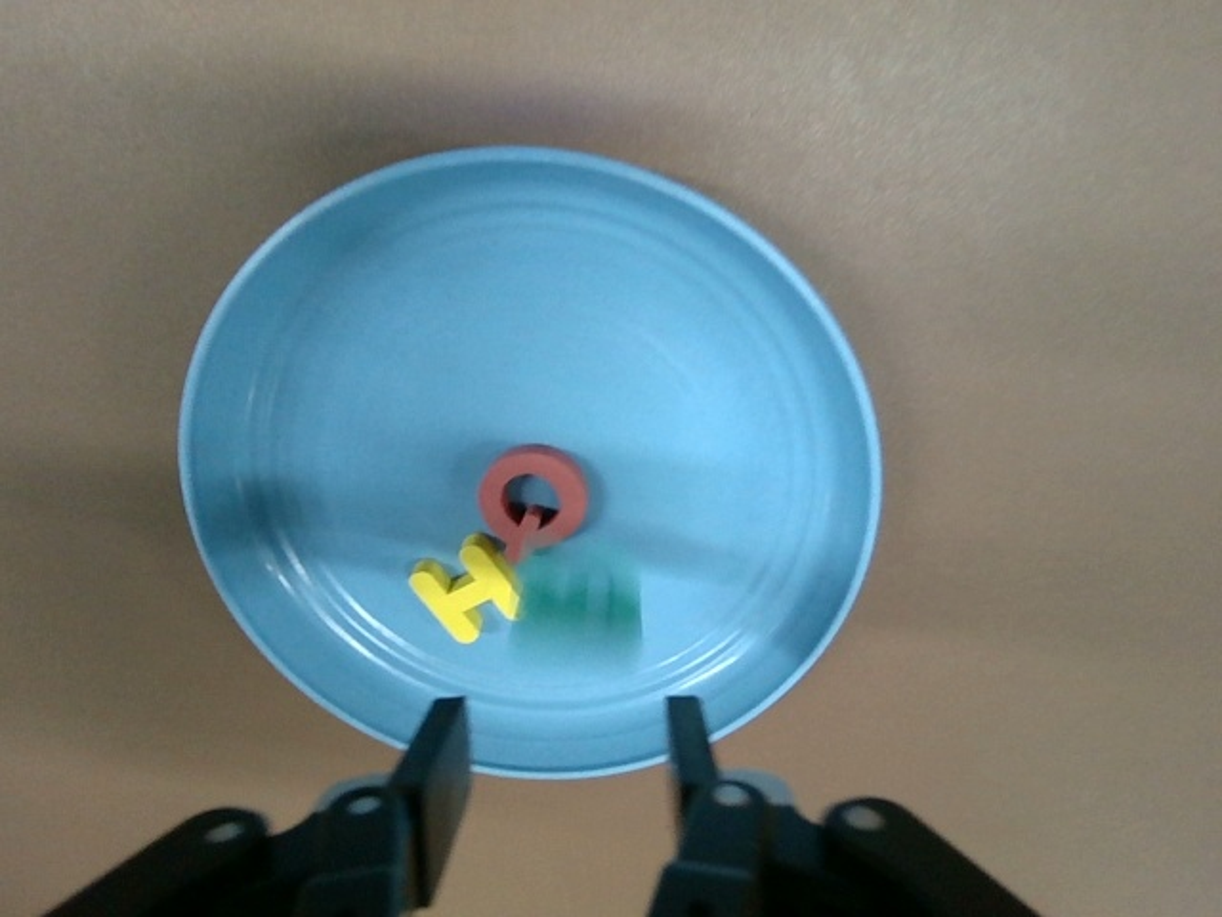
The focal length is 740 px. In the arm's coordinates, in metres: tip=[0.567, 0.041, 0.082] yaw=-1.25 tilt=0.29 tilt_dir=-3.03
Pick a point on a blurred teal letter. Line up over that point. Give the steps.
Blurred teal letter: pixel (581, 604)
Spot straight below the gripper: (592, 554)
Gap right in the image ≈ -0.004 m
Gap up in the image ≈ -0.019 m
Image right, in the arm's axes = (cos(yaw), sin(yaw)) = (cos(-1.25), sin(-1.25)) = (0.315, -0.949)
Image up, in the arm's axes = (-sin(yaw), cos(yaw)) = (0.949, 0.315)
Move = gap right · image right + gap up · image up = -0.004 · (0.315, -0.949) + (-0.019) · (0.949, 0.315) = (-0.019, -0.002) m
Goal = tip + move = (0.567, 0.041) + (-0.019, -0.002) = (0.548, 0.039) m
Distance to move = √((-0.019)² + (-0.002)²) = 0.019 m
Lined up already (within 0.02 m)? 0.019 < 0.02, so yes
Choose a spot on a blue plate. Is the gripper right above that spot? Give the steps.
Blue plate: pixel (384, 346)
Spot straight below the gripper: (592, 554)
Gap right in the image ≈ -0.057 m
Gap up in the image ≈ 0.069 m
Image right, in the arm's axes = (cos(yaw), sin(yaw)) = (cos(-1.25), sin(-1.25)) = (0.315, -0.949)
Image up, in the arm's axes = (-sin(yaw), cos(yaw)) = (0.949, 0.315)
Move = gap right · image right + gap up · image up = -0.057 · (0.315, -0.949) + 0.069 · (0.949, 0.315) = (0.048, 0.076) m
Goal = tip + move = (0.567, 0.041) + (0.048, 0.076) = (0.615, 0.117) m
Distance to move = √(0.048² + 0.076²) = 0.090 m
Lined up (within 0.02 m)? 0.090 ≥ 0.02, so no
